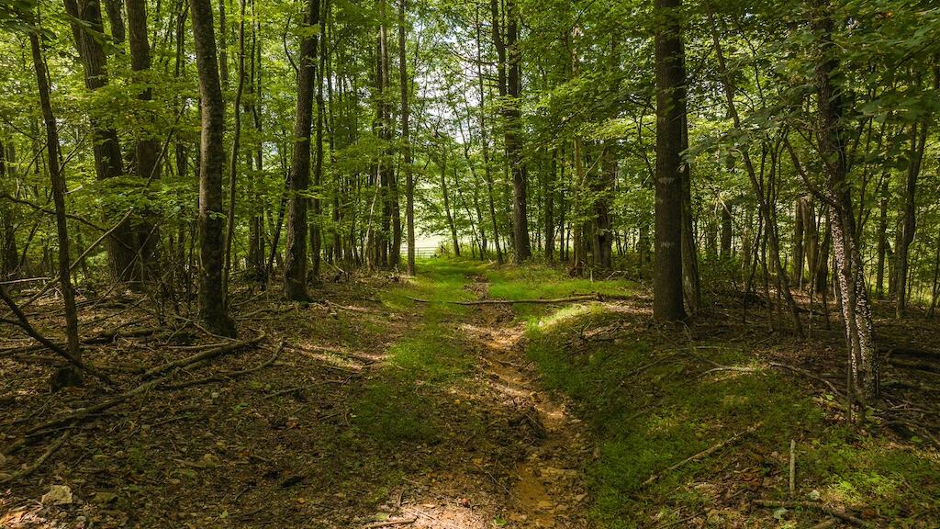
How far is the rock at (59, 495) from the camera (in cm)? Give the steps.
Edge pixels: (41, 497), (73, 497)
True size: about 22.9 cm
Apparent size = 73 - 41 = 32 px
Focal length: about 450 px
Distance = focal length * true size / apparent size = 450 * 22.9 / 32 = 322.0 cm
